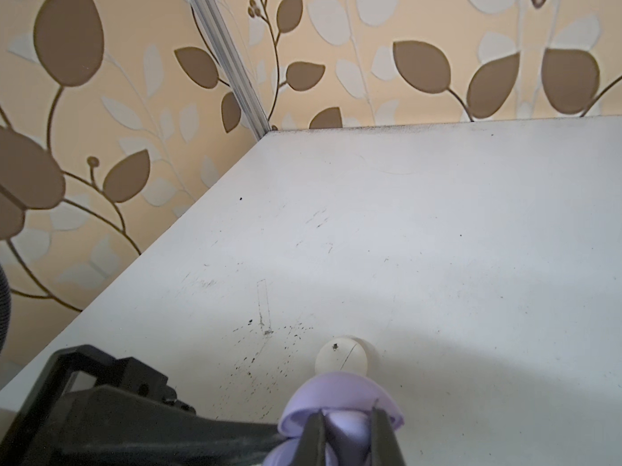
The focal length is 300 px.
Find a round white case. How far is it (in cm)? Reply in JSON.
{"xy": [342, 360], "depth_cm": 27.3}
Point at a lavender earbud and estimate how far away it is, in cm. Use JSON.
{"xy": [348, 436], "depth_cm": 9.4}
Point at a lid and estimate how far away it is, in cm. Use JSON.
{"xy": [340, 392], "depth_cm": 10.3}
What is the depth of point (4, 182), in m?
0.428
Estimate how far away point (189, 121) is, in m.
0.640
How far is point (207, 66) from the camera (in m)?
0.656
